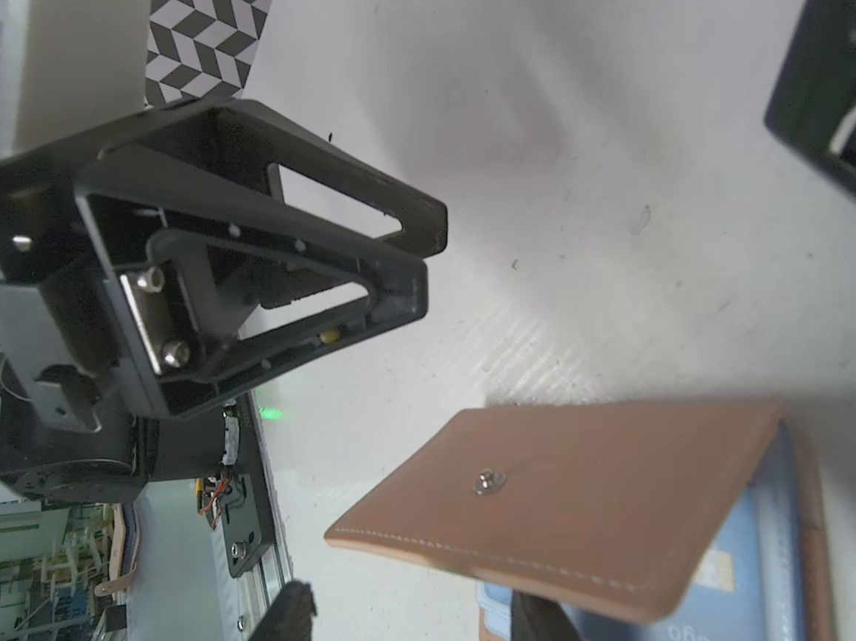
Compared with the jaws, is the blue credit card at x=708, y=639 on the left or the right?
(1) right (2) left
1

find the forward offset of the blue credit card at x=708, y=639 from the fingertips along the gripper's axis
15 millimetres

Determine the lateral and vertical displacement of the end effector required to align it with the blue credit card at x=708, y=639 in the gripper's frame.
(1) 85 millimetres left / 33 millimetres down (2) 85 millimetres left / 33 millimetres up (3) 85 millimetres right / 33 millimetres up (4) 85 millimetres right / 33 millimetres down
4

